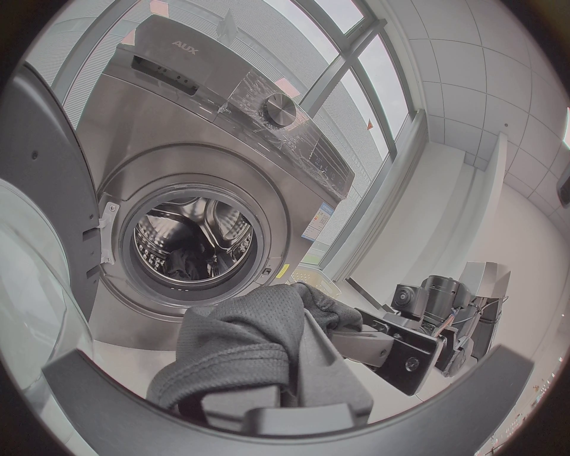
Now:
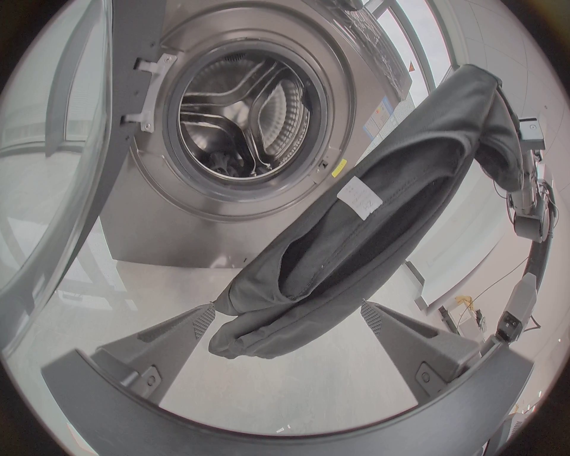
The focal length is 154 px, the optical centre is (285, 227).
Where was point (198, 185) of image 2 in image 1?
[157, 299]
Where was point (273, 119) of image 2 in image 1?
[228, 211]
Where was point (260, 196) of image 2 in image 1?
[211, 302]
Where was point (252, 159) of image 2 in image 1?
[212, 246]
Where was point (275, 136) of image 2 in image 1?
[231, 225]
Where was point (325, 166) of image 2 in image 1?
[269, 271]
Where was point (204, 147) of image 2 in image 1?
[169, 235]
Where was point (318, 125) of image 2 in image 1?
[255, 245]
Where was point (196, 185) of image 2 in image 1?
[155, 299]
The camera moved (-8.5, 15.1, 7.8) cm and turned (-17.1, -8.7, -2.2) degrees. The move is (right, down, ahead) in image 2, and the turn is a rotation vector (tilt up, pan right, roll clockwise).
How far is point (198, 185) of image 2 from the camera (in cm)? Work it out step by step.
Same point in image 1: (157, 299)
Lens distortion: too large to triangulate
Estimated depth ≈ 28.6 cm
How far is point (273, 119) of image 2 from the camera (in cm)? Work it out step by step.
Same point in image 1: (228, 211)
Lens distortion: too large to triangulate
Estimated depth ≈ 50.4 cm
